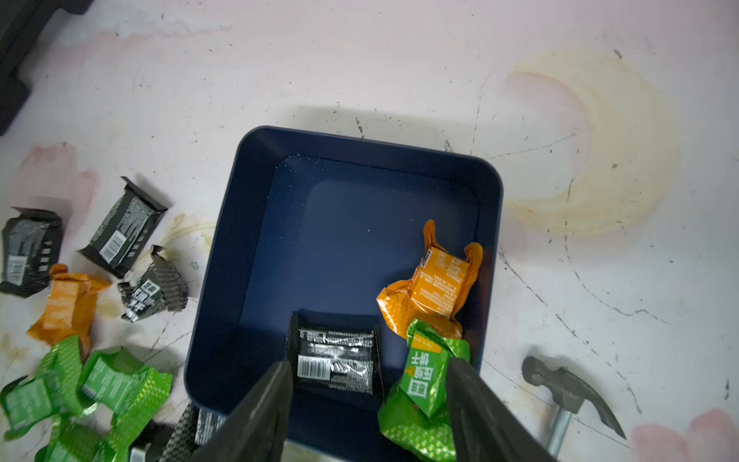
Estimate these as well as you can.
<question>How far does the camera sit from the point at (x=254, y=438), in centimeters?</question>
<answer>6.8 centimeters.</answer>
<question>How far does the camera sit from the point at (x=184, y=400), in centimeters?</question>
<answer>23.2 centimeters.</answer>
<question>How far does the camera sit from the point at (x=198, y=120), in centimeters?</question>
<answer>26.3 centimeters.</answer>
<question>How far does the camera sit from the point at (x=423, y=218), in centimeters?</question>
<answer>21.9 centimeters.</answer>
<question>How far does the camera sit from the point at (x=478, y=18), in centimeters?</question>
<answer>23.6 centimeters.</answer>
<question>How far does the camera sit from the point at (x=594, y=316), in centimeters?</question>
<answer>19.7 centimeters.</answer>
